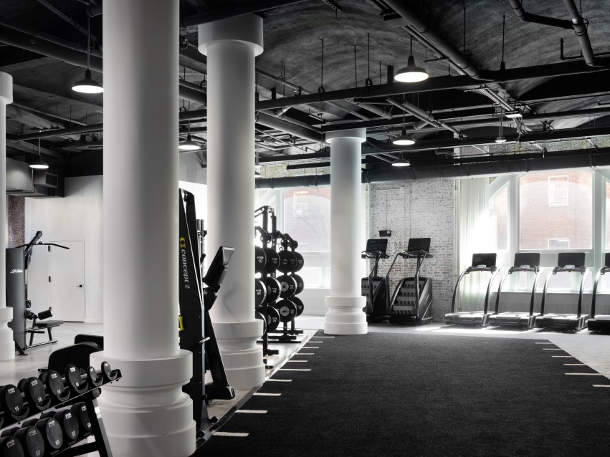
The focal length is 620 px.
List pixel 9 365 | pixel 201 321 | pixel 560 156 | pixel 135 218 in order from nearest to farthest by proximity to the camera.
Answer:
pixel 135 218, pixel 201 321, pixel 9 365, pixel 560 156

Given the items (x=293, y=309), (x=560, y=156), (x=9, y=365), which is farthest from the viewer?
(x=560, y=156)

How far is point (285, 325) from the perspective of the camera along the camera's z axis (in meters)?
9.48

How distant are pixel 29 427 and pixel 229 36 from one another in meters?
4.44

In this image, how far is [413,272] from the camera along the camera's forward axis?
1392cm

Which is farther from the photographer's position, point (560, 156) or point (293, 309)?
point (560, 156)

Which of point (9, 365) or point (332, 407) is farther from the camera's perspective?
point (9, 365)

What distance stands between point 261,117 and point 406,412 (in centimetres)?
541

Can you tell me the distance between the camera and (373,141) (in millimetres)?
12819

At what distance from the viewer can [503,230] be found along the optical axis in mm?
13510

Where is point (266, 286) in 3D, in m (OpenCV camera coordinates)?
(-0.56, 0.83, 8.87)

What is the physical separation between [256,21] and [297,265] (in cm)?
426

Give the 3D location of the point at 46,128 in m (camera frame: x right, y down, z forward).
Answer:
(-4.68, -1.81, 11.19)

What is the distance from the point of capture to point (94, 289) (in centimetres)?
1298

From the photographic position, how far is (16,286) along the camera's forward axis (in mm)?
8680

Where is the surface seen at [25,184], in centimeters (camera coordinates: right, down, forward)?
(-549, -86, 1210)

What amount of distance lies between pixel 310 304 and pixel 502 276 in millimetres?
4517

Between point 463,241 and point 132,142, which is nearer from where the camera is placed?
point 132,142

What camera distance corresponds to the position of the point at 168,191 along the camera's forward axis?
3.99 m

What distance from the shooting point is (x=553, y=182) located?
13.1 meters

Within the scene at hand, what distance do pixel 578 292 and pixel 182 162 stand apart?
885 centimetres

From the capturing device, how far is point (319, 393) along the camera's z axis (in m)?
5.91

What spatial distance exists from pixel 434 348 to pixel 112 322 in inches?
235
